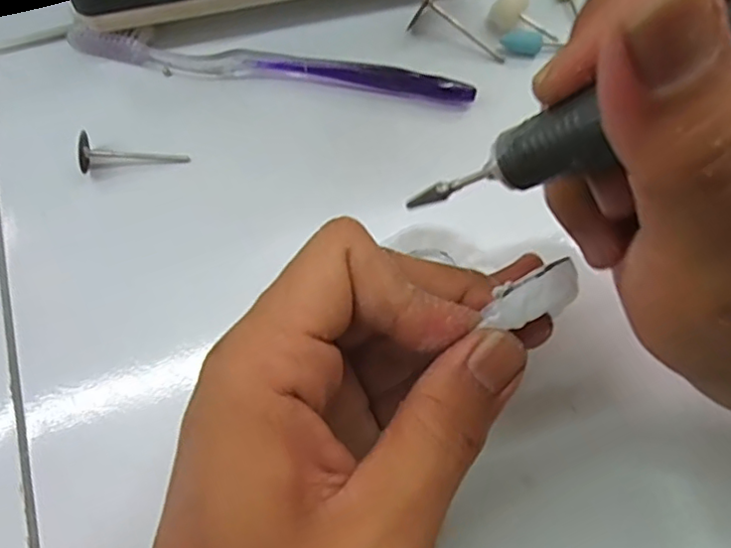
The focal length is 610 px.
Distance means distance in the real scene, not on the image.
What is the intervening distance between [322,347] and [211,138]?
17.2 centimetres

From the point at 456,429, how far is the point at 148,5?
8.79 inches

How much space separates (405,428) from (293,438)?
0.029 meters

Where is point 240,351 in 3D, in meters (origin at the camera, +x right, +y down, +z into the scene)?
(-0.031, 0.019, 0.152)

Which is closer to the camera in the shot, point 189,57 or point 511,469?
point 511,469

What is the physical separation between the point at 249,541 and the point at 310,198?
19.2 cm

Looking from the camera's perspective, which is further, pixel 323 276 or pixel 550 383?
pixel 550 383

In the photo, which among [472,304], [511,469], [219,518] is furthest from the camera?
[511,469]

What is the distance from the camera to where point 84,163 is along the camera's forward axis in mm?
258

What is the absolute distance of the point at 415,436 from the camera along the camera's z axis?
6.02 inches

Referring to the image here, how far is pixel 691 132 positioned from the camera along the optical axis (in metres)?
0.104

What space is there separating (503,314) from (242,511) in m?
0.084

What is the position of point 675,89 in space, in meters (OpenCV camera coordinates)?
(0.052, -0.031, 0.102)

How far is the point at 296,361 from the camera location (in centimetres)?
15.1

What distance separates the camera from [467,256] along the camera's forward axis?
24.5 cm

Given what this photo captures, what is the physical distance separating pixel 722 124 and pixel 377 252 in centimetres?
8.7

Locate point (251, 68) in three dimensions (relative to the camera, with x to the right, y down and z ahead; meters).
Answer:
(-0.052, -0.094, 0.277)

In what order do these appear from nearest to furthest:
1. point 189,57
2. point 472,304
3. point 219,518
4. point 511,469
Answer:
1. point 219,518
2. point 472,304
3. point 511,469
4. point 189,57

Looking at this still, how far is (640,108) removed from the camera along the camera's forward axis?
4.14 inches

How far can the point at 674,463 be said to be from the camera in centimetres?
22.7

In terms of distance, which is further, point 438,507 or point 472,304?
point 472,304

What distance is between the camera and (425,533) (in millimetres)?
145

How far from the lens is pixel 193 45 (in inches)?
11.09
